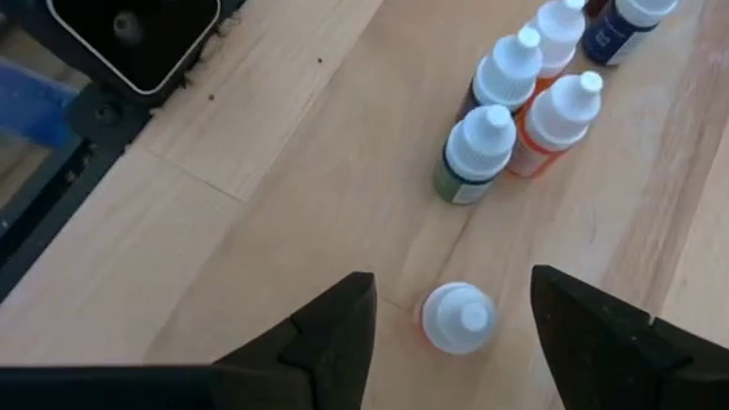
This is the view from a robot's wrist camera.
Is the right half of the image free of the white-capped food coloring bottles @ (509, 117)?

No.

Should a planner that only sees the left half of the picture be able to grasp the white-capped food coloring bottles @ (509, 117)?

No.

